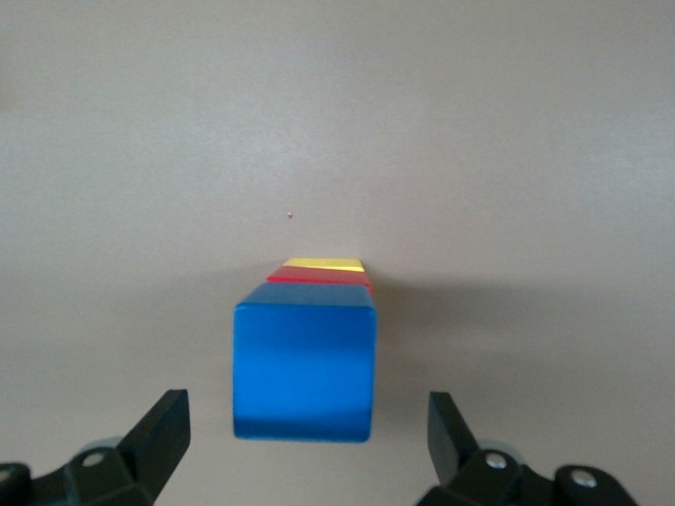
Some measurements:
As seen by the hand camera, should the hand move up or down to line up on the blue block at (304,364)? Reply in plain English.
Needs to go up.
